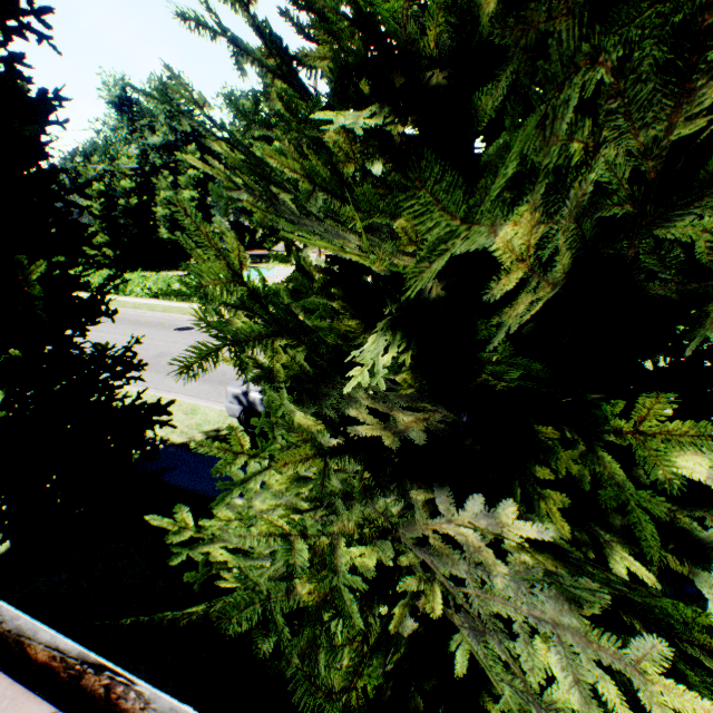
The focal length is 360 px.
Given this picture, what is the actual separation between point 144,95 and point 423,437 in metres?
1.76

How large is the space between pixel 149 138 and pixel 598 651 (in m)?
70.5

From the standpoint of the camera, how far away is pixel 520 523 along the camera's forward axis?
154 cm

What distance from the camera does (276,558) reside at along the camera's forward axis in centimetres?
194

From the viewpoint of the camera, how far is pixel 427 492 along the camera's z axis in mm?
1900

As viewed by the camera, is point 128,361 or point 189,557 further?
point 128,361

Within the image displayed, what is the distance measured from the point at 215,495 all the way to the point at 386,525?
5126mm

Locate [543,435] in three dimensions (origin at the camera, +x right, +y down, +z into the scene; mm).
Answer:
(753, 317, 1439)

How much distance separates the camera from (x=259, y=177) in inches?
60.4

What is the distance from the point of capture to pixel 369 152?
1.60 metres

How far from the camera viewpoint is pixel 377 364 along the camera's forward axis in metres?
1.21

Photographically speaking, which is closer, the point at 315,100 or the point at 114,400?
the point at 315,100

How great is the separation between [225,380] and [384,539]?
11.9 m

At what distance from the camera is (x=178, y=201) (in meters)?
1.28

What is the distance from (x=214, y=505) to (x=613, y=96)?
2803 mm

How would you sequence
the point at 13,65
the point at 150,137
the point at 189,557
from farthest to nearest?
the point at 150,137 → the point at 189,557 → the point at 13,65

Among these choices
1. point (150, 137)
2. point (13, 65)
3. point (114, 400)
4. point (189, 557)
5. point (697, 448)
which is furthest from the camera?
point (150, 137)

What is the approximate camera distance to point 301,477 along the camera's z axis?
2.63 m

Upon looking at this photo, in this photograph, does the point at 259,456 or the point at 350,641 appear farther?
the point at 259,456

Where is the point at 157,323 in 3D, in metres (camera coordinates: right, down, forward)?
(-11.30, -1.87, 20.25)

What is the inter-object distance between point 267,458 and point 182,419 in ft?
28.0

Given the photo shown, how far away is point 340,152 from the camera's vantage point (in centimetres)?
161

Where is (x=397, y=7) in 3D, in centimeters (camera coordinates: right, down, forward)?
(12, -100, 102)
